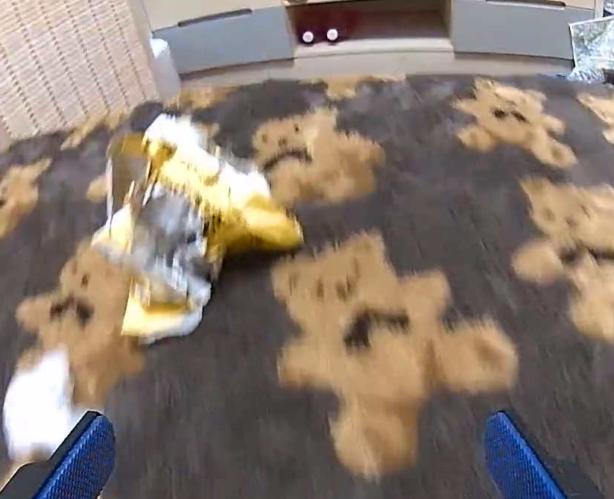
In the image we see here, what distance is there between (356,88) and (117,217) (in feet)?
0.861

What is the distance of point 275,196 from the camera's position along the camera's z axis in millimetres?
294

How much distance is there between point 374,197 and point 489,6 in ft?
4.019

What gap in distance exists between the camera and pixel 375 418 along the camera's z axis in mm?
175

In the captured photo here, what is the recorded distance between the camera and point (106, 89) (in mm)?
896

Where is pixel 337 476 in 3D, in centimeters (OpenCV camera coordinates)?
(1.2, 8.6, 16.0)

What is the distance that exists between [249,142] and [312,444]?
9.71 inches

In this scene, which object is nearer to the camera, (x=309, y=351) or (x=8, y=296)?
(x=309, y=351)

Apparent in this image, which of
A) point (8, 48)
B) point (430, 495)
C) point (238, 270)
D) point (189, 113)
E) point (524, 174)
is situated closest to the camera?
point (430, 495)

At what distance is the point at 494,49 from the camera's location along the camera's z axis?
124.3cm

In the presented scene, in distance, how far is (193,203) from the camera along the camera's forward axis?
0.708ft

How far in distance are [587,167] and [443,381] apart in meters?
0.201

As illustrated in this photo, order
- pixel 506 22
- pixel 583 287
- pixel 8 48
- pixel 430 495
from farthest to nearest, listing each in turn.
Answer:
pixel 506 22, pixel 8 48, pixel 583 287, pixel 430 495

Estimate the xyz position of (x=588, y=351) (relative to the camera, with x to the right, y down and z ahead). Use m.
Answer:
(0.129, 0.044, 0.177)

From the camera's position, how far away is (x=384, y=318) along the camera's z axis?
0.691ft

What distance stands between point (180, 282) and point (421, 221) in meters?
0.136

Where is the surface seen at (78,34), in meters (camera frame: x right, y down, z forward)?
(-0.463, -0.453, 0.789)

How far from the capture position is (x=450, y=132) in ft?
1.057

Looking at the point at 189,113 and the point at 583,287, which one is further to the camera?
the point at 189,113

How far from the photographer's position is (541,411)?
16.2cm

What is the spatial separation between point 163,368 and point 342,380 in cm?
8.7

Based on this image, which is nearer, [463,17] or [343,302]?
[343,302]

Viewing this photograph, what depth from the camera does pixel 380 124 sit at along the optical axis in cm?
34.3
